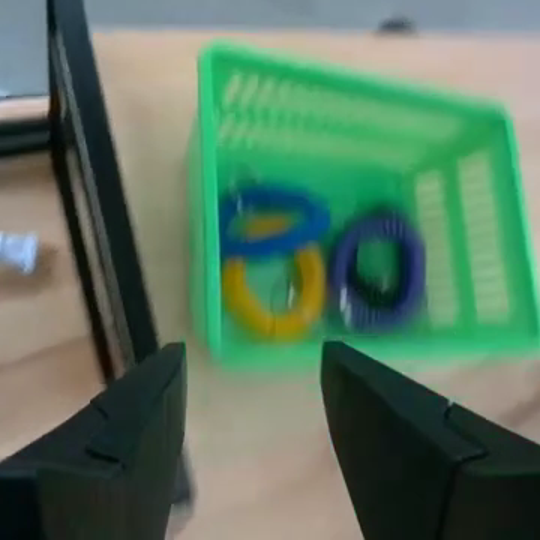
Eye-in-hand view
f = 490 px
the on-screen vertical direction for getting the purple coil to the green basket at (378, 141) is up
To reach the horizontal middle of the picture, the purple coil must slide left.
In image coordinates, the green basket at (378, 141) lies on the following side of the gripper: right.
